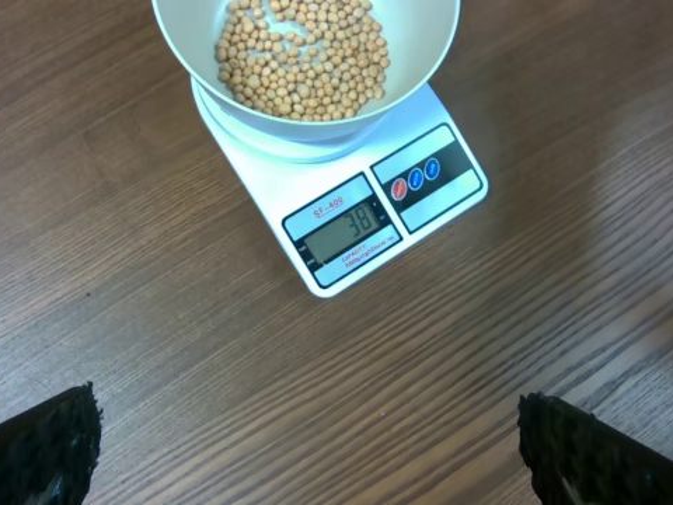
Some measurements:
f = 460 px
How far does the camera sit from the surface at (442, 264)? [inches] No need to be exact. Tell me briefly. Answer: The depth of the surface at (442, 264) is 13 inches.
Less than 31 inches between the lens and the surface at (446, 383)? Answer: yes
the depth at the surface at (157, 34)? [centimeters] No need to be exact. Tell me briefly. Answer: Relative to the camera, the surface at (157, 34) sits at a depth of 33 centimeters.
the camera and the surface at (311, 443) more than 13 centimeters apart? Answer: yes
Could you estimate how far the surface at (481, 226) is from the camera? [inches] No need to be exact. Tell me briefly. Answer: In camera coordinates, the surface at (481, 226) has a depth of 14 inches.
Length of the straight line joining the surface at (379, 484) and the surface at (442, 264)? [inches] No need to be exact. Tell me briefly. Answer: The surface at (442, 264) lies at a distance from the surface at (379, 484) of about 6 inches.
